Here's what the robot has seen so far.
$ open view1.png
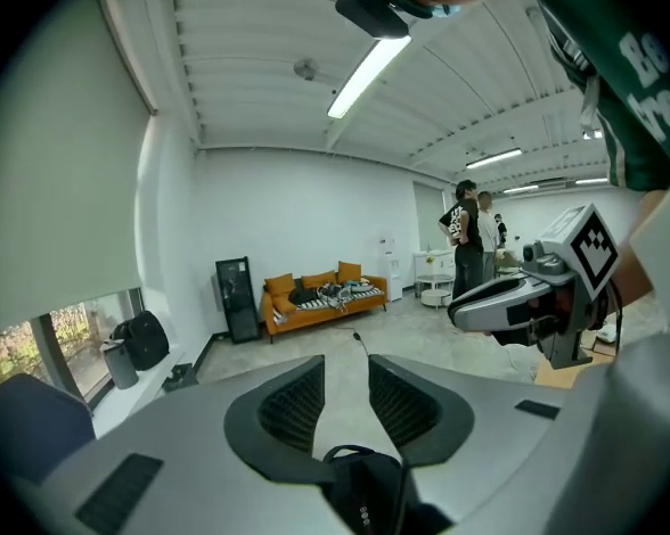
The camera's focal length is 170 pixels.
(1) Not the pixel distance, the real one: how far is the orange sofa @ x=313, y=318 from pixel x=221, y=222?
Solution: 6.9 ft
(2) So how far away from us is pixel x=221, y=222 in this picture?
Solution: 8.1 ft
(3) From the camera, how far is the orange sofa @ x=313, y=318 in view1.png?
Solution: 7.5 ft
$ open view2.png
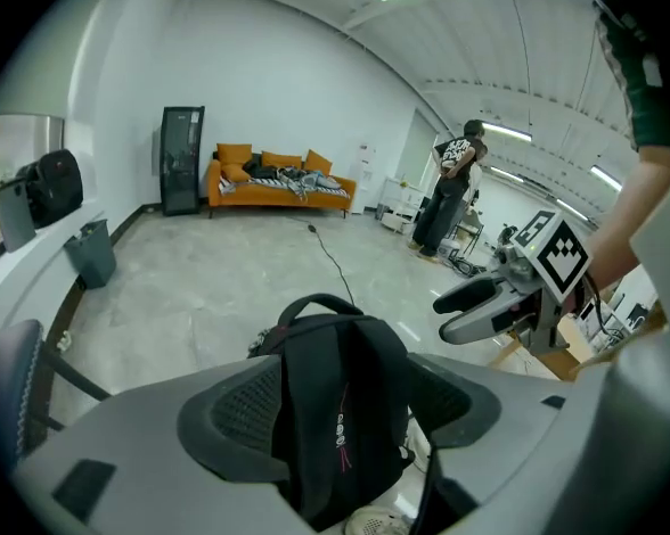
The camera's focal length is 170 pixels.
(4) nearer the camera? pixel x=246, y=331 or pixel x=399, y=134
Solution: Pixel x=246, y=331
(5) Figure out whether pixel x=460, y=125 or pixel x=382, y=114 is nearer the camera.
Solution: Pixel x=382, y=114
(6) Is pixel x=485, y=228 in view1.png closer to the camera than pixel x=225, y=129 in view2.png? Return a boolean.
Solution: False
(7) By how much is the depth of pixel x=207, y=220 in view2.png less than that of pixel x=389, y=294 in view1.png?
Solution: 5.8 ft
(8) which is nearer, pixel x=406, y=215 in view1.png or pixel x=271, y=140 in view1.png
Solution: Pixel x=271, y=140 in view1.png
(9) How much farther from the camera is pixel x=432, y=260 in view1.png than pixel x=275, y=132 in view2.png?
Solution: 2.9 ft
